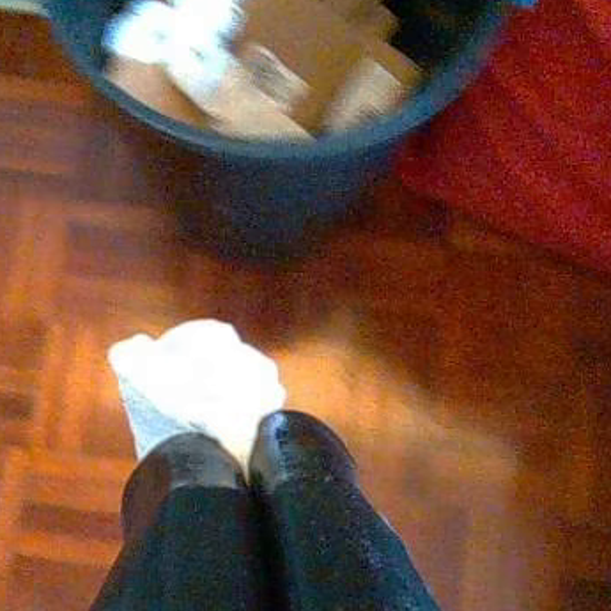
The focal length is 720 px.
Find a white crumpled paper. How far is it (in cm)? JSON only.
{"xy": [193, 376], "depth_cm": 9.9}
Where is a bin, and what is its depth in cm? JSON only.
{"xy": [268, 94], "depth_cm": 57.1}
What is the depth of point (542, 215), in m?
0.604
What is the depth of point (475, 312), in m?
0.678
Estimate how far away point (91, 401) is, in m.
0.686
